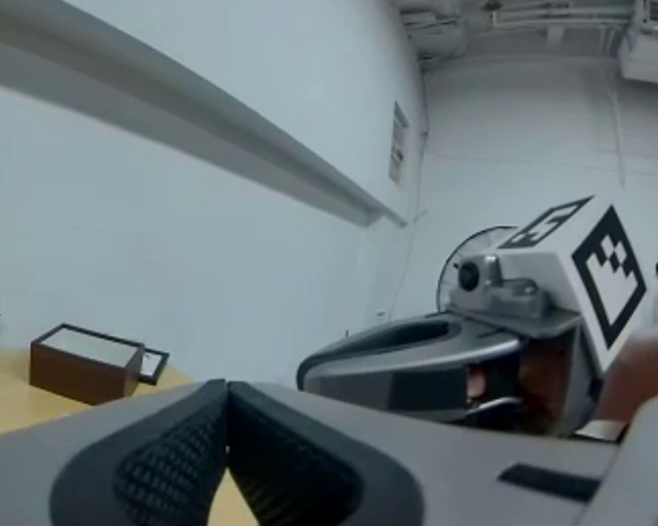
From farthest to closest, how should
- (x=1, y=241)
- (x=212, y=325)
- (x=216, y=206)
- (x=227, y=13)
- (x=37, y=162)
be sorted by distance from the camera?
(x=212, y=325) → (x=216, y=206) → (x=227, y=13) → (x=37, y=162) → (x=1, y=241)

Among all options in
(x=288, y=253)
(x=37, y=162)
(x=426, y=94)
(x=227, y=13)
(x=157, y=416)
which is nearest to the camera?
(x=157, y=416)

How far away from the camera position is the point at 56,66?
0.415 meters

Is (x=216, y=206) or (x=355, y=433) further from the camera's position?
(x=216, y=206)

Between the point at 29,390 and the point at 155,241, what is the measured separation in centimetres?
51.7

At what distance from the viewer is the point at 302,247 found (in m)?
1.556

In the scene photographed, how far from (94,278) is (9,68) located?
553mm

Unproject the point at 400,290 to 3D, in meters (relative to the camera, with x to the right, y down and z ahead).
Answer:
(0.649, 0.250, 2.917)

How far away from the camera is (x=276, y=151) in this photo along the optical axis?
4.007 ft

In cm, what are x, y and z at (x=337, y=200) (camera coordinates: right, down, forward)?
(5.6, -36.4, 183.3)

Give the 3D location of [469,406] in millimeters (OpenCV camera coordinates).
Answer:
(66, 64, 139)

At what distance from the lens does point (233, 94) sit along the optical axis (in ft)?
2.440

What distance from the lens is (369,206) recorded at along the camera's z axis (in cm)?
226.0

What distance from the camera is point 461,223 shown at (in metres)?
2.784

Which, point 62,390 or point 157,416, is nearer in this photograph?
point 157,416

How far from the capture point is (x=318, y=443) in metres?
0.073

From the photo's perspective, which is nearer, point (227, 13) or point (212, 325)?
point (227, 13)

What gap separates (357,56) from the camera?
1482 millimetres

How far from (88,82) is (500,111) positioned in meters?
3.208

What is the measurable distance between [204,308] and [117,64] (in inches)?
32.74

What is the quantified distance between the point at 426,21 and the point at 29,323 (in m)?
3.214

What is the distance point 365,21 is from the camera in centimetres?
155.9

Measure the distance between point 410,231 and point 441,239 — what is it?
27.9 cm
